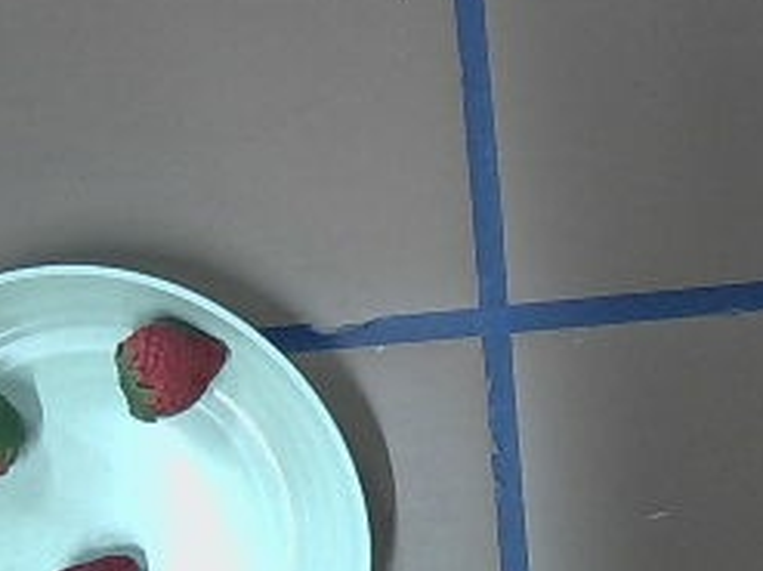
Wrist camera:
<question>To place the small red green-capped strawberry seen at (171, 362) at the plate seen at (233, 495), would a person move it down or up in the picture?</question>
<answer>down</answer>
<question>Quick check: is the small red green-capped strawberry seen at (171, 362) narrow enough for fingers that open to 2 cm? Write 1 for yes and 0 for no.</question>
<answer>0</answer>
<question>Camera stays still; the plate seen at (233, 495) moves. Right or left to be horizontally centred?</question>
<answer>right</answer>
